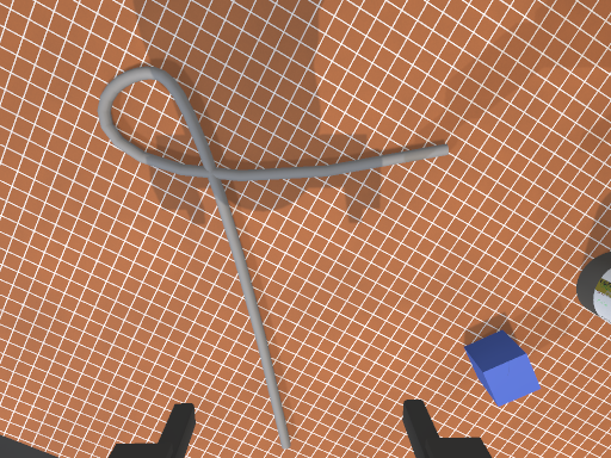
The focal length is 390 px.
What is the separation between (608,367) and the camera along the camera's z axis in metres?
0.26

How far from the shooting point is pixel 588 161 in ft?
0.74

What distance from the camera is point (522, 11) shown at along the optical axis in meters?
0.21

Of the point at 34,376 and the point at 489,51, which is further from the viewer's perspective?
the point at 34,376

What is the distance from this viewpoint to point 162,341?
25.1cm

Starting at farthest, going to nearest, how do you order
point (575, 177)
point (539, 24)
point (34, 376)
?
point (34, 376) > point (575, 177) > point (539, 24)

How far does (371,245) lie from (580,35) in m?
0.16

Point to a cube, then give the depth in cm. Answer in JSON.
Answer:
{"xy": [503, 367], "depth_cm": 23.0}

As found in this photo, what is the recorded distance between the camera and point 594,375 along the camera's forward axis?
26.5cm

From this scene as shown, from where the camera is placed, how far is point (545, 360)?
0.26m

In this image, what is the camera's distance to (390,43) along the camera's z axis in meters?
0.21

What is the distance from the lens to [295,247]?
0.24 m

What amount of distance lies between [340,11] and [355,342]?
0.20 m

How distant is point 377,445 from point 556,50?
274 millimetres

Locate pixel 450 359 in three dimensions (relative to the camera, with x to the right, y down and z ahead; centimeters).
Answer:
(9.7, 8.8, 26.0)

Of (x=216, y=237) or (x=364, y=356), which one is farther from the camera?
(x=364, y=356)

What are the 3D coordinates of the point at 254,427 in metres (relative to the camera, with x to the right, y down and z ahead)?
(-0.035, 0.139, 0.270)

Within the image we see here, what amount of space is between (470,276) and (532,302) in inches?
1.83
